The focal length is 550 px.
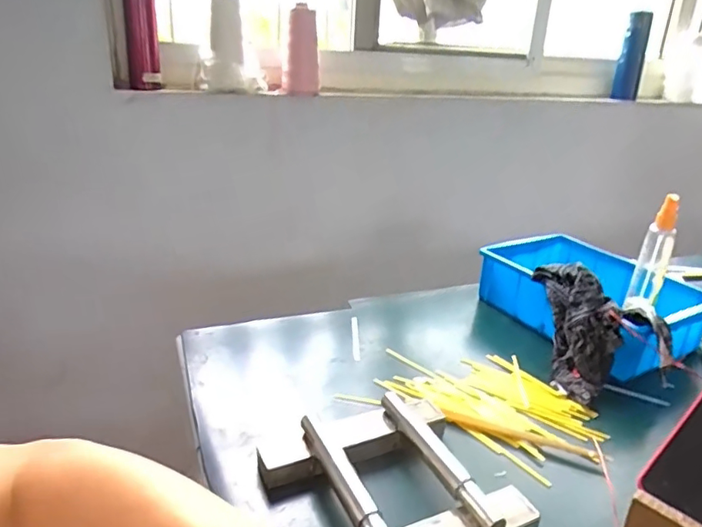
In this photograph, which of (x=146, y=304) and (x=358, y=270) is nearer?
(x=146, y=304)

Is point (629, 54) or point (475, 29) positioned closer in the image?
point (475, 29)

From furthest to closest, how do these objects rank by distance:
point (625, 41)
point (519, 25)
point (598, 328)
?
point (625, 41)
point (519, 25)
point (598, 328)

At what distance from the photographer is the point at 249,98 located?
41.20 inches

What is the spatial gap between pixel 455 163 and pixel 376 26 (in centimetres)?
41.8

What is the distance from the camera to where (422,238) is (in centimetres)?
160.6

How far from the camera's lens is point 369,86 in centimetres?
119.6

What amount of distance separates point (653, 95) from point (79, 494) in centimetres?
166.2

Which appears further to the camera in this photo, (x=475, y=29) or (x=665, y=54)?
(x=665, y=54)

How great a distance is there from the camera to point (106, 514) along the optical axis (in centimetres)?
25.4

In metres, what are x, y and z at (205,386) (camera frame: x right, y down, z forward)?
(-0.168, 0.142, 0.632)

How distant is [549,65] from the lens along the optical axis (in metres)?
1.450

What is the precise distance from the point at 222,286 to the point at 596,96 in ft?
3.703

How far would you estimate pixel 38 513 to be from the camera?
25.8cm

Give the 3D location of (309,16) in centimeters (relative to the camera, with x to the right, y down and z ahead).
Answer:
(-8.5, -50.3, 111.1)

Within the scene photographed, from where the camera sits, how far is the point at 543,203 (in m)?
1.638

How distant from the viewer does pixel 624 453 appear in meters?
0.590

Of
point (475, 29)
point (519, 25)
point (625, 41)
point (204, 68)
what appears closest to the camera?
point (204, 68)

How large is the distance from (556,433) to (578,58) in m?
1.212

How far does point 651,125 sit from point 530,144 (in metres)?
0.332

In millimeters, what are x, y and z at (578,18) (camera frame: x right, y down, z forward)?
(588, -632, 1411)

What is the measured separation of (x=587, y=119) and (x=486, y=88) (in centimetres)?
34.5

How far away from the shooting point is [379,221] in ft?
5.056
